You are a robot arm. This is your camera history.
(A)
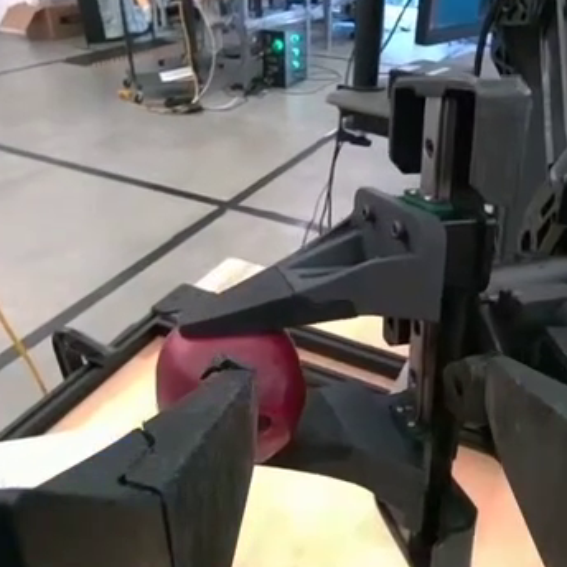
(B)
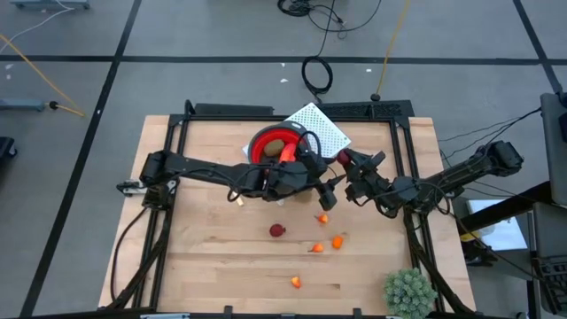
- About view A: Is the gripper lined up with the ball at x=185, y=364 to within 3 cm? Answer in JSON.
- {"estimate": false}
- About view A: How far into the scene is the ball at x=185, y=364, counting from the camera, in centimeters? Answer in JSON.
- {"estimate_cm": 15.4}
